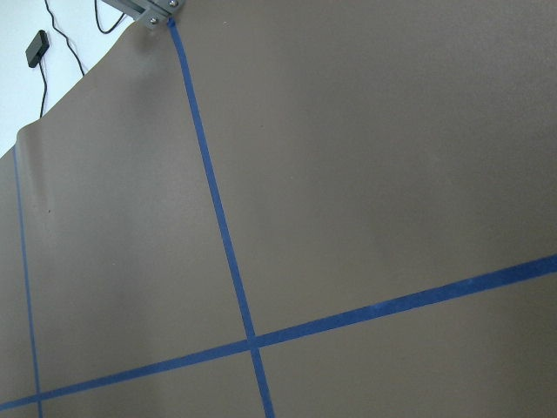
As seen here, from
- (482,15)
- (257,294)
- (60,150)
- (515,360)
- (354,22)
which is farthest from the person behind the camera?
(60,150)

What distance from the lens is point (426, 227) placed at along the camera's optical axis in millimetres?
286

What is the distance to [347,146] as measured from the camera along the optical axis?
0.325 meters

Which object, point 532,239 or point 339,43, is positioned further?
point 339,43

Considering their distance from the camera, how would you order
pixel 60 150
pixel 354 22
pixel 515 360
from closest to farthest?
1. pixel 515 360
2. pixel 354 22
3. pixel 60 150

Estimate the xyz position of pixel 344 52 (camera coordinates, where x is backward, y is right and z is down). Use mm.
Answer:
(-334, 54, -129)

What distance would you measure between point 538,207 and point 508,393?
0.118 meters

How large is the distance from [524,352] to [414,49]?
22.1 cm

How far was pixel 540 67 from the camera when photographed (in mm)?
254

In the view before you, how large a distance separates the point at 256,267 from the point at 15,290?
472 mm

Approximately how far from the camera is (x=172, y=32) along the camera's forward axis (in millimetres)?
456

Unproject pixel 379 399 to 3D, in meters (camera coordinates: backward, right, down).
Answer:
(-0.295, 0.074, 0.141)

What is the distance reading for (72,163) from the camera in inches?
21.88

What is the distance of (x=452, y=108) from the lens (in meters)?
0.283

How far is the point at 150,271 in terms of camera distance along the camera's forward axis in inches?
17.65

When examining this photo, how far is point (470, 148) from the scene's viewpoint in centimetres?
27.4

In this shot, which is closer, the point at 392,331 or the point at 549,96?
the point at 549,96

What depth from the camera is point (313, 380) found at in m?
0.326

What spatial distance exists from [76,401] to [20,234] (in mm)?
277

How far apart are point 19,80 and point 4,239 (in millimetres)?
444

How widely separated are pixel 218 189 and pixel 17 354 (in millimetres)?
457

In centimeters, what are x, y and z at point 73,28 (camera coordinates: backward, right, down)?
(-79.1, -40.6, -35.5)

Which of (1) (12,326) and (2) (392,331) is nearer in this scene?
(2) (392,331)
